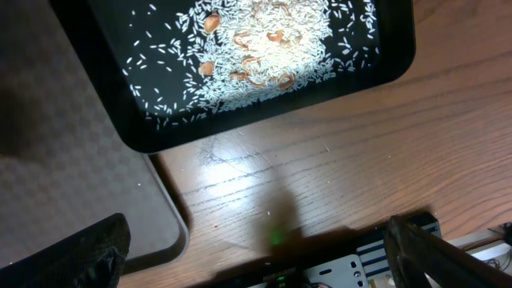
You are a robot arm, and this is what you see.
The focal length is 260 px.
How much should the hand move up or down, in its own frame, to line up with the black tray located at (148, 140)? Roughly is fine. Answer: Down: 4 centimetres
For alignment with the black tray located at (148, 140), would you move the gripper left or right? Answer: Left
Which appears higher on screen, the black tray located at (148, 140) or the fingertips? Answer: The black tray located at (148, 140)
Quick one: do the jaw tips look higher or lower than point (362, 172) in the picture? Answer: Lower
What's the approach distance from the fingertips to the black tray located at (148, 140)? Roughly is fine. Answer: About 17 centimetres
